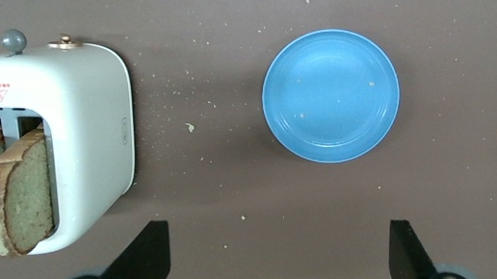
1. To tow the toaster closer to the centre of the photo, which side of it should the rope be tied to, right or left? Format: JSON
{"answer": "right"}
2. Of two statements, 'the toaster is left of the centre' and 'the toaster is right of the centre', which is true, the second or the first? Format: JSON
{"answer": "the first"}
